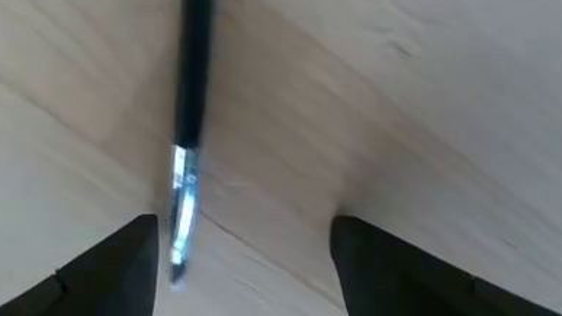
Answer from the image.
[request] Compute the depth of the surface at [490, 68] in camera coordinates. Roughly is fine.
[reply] 9 centimetres
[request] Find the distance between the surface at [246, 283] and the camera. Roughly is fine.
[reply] 10 centimetres
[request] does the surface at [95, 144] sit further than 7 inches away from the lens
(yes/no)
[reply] no
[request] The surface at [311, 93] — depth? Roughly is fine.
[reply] 9 centimetres
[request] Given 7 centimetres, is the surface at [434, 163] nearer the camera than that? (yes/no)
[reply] no
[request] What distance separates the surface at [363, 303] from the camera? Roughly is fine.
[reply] 10 centimetres
